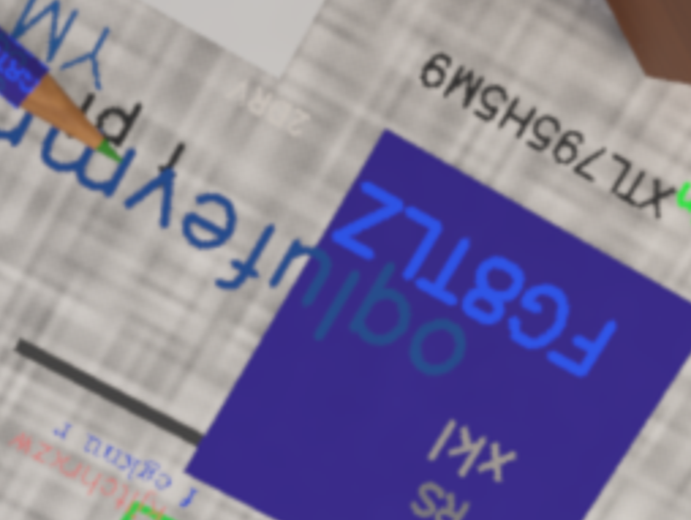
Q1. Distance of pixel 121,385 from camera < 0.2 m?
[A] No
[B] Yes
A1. [A] No

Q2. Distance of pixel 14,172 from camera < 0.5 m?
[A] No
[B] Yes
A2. [B] Yes

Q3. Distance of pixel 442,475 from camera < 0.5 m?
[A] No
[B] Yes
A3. [B] Yes

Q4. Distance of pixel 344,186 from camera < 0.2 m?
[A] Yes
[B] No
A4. [B] No

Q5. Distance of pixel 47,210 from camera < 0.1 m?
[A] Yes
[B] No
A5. [B] No

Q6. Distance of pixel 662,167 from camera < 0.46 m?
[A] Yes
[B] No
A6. [A] Yes

